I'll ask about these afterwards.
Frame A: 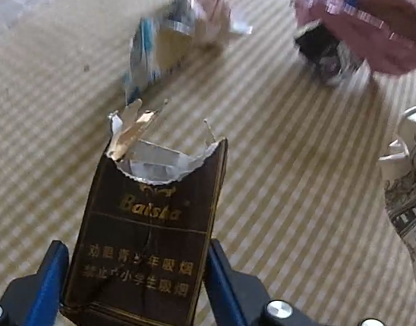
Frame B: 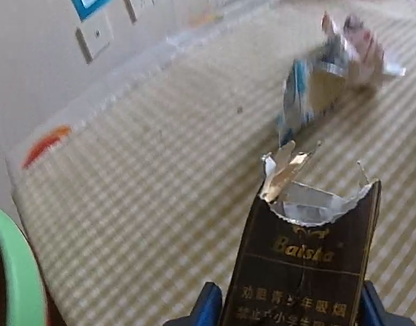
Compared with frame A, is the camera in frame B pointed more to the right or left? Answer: left
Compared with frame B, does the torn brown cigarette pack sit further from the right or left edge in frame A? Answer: right
